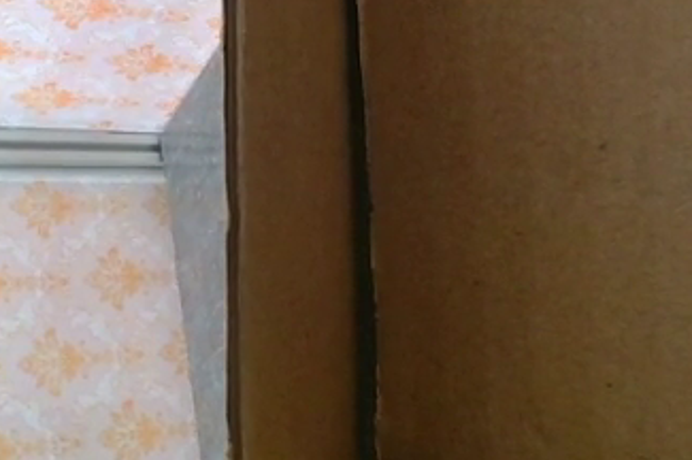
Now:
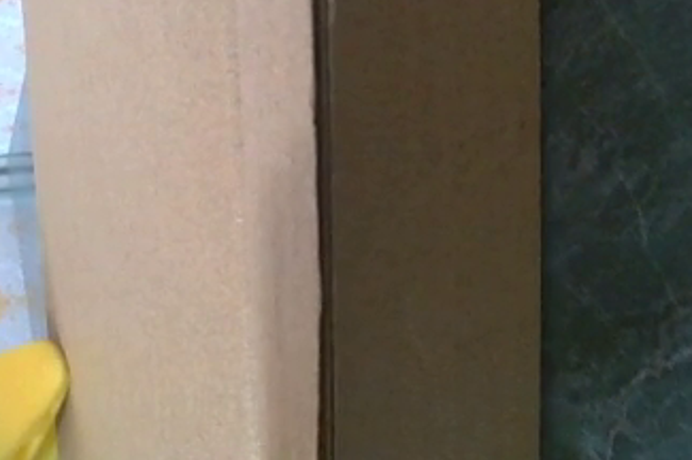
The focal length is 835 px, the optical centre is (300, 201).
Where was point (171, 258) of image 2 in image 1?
out of view
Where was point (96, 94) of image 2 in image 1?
hidden
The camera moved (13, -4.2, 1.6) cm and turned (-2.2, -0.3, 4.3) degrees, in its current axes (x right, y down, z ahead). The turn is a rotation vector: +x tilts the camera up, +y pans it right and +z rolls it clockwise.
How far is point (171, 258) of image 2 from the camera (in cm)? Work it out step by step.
Match in image 1: out of view, so can't triangulate
Depth by eye ≈ 16.6 cm
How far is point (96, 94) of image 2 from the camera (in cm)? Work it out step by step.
Match in image 1: hidden, so can't triangulate
Depth by eye ≈ 20.2 cm
